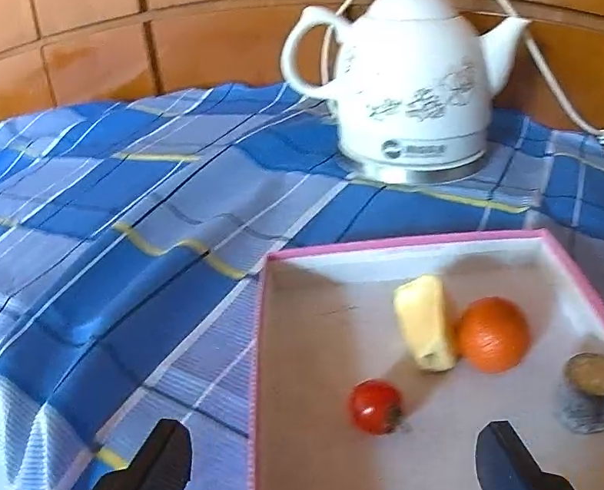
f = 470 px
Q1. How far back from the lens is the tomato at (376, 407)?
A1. 7.8 inches

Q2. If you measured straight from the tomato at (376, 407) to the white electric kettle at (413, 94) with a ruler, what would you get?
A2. 10.8 inches

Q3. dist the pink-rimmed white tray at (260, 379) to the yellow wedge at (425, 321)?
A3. 3.4 inches

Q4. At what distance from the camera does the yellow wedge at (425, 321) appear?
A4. 9.0 inches

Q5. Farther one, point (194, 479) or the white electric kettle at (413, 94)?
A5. The white electric kettle at (413, 94)

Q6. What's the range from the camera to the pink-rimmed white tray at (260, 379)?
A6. 8.5 inches

